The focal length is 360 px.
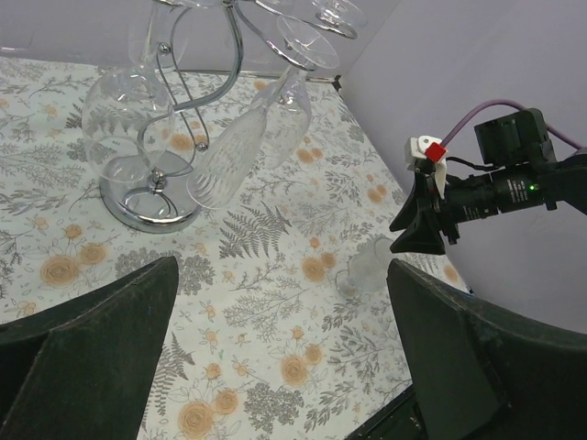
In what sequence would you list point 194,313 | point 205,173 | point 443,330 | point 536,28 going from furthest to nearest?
point 536,28 > point 194,313 > point 205,173 > point 443,330

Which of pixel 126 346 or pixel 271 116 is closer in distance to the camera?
pixel 126 346

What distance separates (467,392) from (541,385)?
0.090 ft

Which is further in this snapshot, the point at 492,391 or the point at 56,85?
the point at 56,85

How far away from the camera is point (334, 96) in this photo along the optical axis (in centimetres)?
95.1

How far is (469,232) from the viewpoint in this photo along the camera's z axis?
818 mm

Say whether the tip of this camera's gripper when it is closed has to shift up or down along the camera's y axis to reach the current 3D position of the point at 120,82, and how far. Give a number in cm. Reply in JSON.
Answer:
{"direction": "up", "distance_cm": 13.5}

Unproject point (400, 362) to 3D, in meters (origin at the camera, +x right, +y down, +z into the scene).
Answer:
(0.190, 0.232, 0.596)

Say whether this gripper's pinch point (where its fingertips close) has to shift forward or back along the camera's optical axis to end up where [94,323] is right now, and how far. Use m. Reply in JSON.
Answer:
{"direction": "back", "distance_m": 0.065}

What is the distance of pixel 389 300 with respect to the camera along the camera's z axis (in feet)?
2.158

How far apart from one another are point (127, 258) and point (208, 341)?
152mm

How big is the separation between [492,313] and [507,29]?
805mm

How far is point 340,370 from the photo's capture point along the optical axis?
0.534 metres

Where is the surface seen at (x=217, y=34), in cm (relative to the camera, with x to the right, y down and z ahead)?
(-13.7, -37.9, 71.6)

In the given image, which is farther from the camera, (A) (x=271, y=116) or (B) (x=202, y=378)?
(B) (x=202, y=378)

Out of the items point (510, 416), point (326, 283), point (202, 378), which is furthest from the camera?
point (326, 283)

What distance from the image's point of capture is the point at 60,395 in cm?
7.3

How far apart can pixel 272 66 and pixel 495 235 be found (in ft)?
2.109

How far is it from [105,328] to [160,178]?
47.1cm

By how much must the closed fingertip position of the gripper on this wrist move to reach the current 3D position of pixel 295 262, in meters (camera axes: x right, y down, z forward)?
(0.017, 0.047, 0.450)

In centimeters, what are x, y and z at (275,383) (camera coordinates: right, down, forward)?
(-1.4, 21.4, 47.8)

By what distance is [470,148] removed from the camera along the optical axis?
769mm

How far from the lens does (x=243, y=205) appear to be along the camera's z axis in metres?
0.611

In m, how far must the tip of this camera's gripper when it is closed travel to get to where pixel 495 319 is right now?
0.083

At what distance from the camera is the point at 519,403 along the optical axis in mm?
67

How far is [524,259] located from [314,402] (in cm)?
55.2

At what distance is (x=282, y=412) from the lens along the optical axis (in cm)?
46.2
